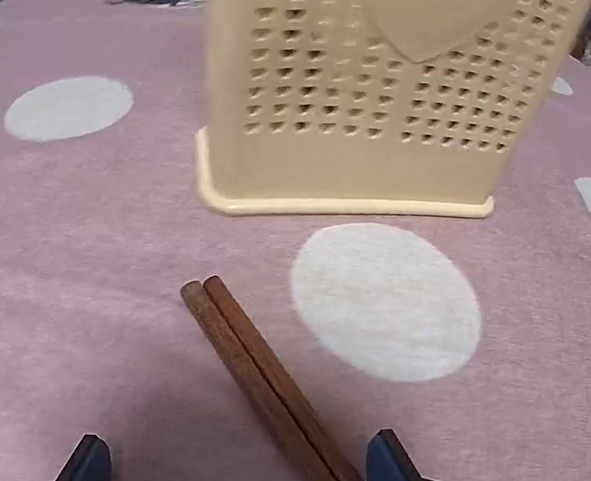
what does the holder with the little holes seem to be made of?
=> cream-colored plastic
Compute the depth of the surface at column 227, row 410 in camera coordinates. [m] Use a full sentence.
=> In this image, the depth of the surface at column 227, row 410 is roughly 0.128m.
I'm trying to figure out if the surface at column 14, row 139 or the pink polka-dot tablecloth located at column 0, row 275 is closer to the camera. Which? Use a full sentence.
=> Looking at the surface at column 14, row 139 and the pink polka-dot tablecloth located at column 0, row 275, the camera sits closer to the pink polka-dot tablecloth located at column 0, row 275.
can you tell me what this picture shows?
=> a pair of brown sticks lies in front of a cream perforated holder on a pink cloth with white dots, with dark gripper tips at the bottom edge.
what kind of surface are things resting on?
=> pink cloth with white dots
